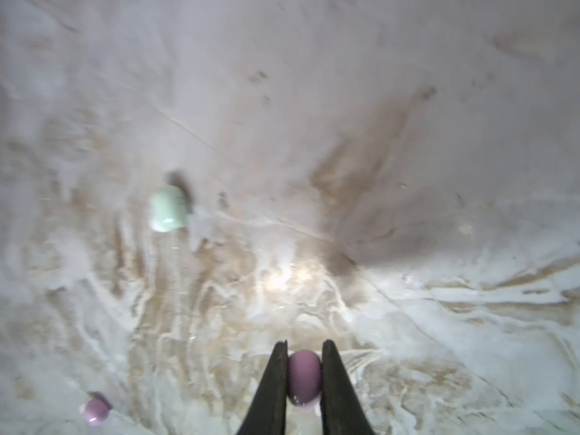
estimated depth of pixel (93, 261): 18.1 cm
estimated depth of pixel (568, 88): 7.4 cm
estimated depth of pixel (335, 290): 12.8 cm
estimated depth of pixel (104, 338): 21.0 cm
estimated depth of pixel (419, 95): 8.8 cm
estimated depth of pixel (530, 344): 10.5 cm
